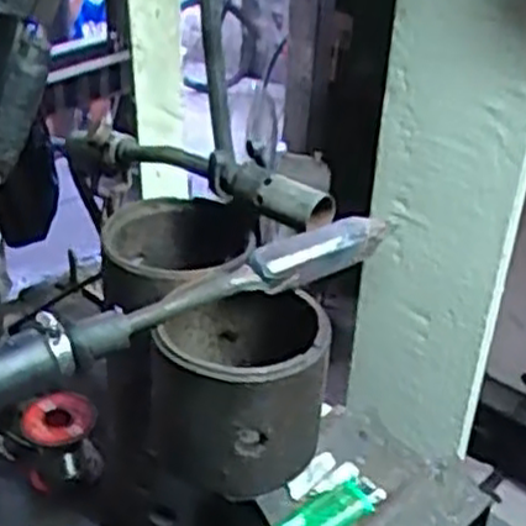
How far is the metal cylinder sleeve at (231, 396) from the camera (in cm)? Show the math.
Edges: (244, 293), (244, 501)
Actual size ≈ 10.8 cm
Size in the image = 501 − 293 = 208 px
Focal length ≈ 890 px
Depth = focal length × actual size / size in the image = 890 × 10.8 / 208 = 46.2 cm
